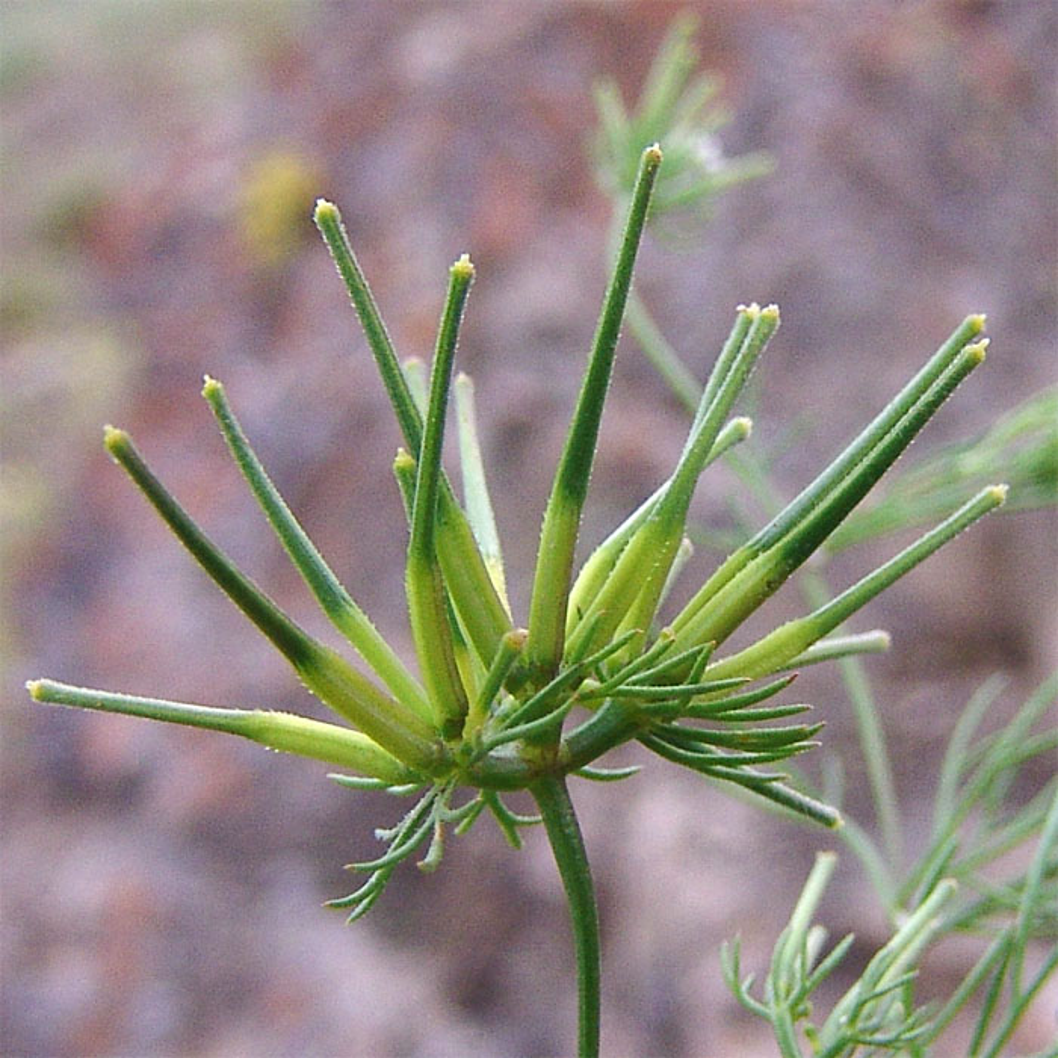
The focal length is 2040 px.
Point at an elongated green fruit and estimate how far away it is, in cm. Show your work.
Position in the image: (581, 449)
Edge pixels: (535, 680), (649, 150)
Span in the image = √((649 - 535)² + (680 - 150)²) = 542 px
Real span ≈ 1.9 cm
Distance from the camera = focal length × real span / span in the image = 2040 × 1.9 / 542 = 7.2 cm
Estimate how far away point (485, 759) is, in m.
0.072
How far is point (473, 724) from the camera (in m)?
0.072
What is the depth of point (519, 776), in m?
0.072
